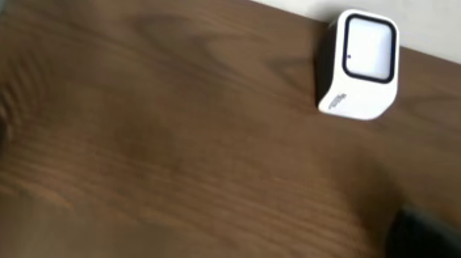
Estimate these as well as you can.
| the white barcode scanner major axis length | 14.0 centimeters |
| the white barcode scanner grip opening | 9.9 centimeters |
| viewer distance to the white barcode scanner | 53.4 centimeters |
